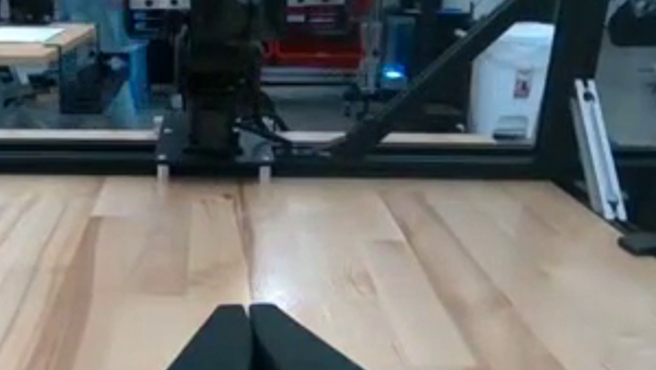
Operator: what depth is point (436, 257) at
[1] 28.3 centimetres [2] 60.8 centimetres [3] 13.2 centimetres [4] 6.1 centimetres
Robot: [2] 60.8 centimetres
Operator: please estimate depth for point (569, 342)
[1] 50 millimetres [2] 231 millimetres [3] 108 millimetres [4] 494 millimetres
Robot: [4] 494 millimetres
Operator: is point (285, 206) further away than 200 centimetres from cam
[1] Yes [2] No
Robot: [2] No
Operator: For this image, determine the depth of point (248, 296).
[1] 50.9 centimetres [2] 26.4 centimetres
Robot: [1] 50.9 centimetres
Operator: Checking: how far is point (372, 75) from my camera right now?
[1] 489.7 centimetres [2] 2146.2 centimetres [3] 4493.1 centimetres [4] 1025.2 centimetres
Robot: [1] 489.7 centimetres
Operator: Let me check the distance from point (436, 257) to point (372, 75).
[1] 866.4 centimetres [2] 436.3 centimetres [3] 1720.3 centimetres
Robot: [2] 436.3 centimetres
